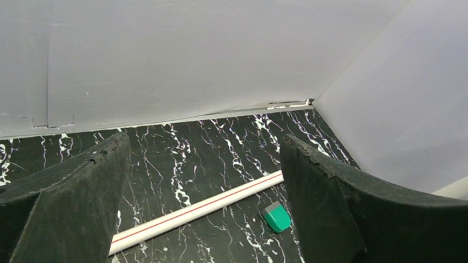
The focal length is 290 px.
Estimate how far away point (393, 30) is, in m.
0.740
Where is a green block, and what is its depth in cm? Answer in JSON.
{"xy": [275, 215], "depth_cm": 56.6}
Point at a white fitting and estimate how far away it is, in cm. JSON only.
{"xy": [146, 231], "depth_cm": 45.7}
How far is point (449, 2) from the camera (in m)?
0.634
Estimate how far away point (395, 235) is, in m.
0.058
